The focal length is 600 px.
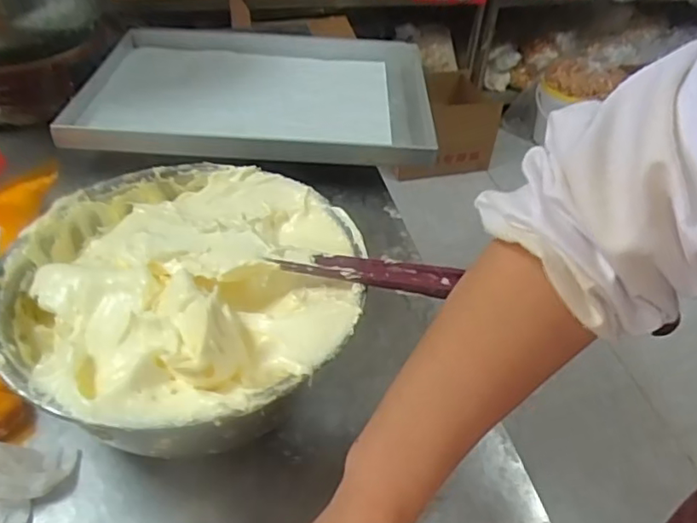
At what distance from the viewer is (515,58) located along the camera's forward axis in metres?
2.044

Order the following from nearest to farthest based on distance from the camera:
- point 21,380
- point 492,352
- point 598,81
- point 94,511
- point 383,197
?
point 492,352 → point 21,380 → point 94,511 → point 383,197 → point 598,81

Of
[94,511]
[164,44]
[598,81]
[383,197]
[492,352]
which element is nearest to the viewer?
[492,352]

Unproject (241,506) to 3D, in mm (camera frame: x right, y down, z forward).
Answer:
(-76, 174, 423)

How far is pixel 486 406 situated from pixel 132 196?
1.138ft

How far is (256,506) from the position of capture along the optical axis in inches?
16.68

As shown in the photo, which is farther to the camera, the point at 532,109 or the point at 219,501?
the point at 532,109

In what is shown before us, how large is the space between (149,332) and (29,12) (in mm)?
477

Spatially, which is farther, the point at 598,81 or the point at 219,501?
the point at 598,81

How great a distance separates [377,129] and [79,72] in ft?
1.240

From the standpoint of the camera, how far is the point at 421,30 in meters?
1.913

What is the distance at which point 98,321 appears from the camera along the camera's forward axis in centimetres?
40.7

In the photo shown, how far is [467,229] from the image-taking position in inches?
72.45

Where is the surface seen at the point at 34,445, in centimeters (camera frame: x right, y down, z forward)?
(-23.1, 13.5, 43.8)

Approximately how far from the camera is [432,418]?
326 millimetres

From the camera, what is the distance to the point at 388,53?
892mm

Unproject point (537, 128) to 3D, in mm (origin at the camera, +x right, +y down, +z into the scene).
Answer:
(623, -440, 1967)

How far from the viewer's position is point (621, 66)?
1844mm

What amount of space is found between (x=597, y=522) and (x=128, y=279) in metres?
1.063

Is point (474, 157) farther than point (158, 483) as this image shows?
Yes

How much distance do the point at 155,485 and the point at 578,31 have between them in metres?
2.082

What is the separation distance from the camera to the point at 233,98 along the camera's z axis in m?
0.773

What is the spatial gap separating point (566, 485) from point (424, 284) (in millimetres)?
963
